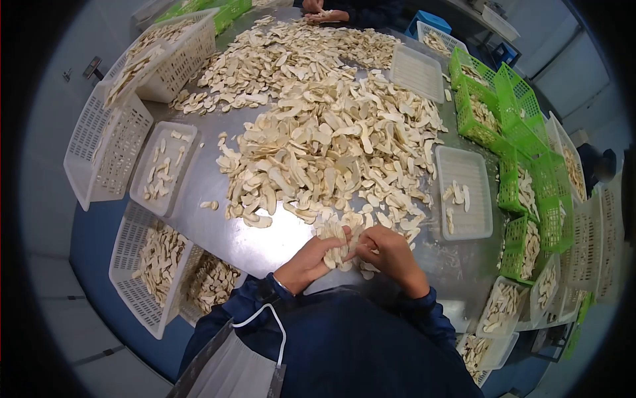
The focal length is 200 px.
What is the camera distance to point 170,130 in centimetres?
47.5

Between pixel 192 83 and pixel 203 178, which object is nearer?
pixel 203 178

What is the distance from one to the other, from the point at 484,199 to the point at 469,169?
0.355 ft

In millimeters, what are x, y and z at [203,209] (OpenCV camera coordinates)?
(-317, 34, 442)

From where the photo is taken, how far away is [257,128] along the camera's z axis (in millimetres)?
476

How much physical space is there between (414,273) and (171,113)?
2.743 feet

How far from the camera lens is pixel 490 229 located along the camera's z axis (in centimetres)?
46.6

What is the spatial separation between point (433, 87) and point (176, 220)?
0.954m

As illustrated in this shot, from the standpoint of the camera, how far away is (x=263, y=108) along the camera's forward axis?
0.521m

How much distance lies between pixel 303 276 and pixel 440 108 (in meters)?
0.675

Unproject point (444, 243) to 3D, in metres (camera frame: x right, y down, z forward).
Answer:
(0.311, 0.127, 0.474)

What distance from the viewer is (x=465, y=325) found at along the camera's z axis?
42.0 centimetres

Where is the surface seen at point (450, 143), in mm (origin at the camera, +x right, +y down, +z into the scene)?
(389, -170, 550)

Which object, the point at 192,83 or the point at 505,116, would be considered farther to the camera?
the point at 192,83

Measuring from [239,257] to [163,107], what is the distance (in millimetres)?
616

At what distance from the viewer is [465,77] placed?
514mm

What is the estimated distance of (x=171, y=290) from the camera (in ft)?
1.560

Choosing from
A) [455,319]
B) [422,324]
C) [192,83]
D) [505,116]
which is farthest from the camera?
[192,83]

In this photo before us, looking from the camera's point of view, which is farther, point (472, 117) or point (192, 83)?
point (192, 83)

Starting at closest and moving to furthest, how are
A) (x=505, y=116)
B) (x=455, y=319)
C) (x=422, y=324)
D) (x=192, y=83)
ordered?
(x=422, y=324)
(x=455, y=319)
(x=505, y=116)
(x=192, y=83)

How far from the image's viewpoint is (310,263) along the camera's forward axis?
1.168 ft

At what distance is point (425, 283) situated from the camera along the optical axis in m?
0.324

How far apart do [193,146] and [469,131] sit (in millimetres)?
858
